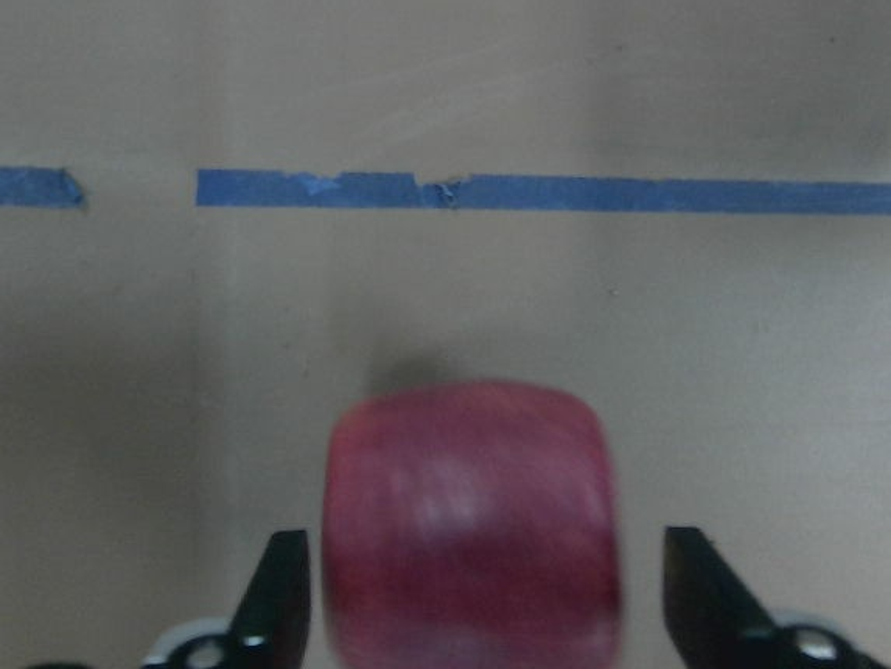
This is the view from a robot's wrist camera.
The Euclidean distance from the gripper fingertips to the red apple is 1.8 centimetres.
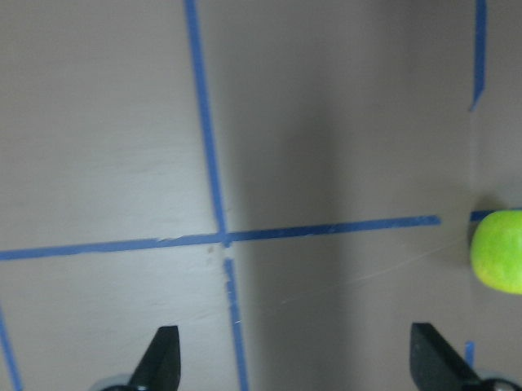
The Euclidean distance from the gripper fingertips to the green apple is 24.1 centimetres.
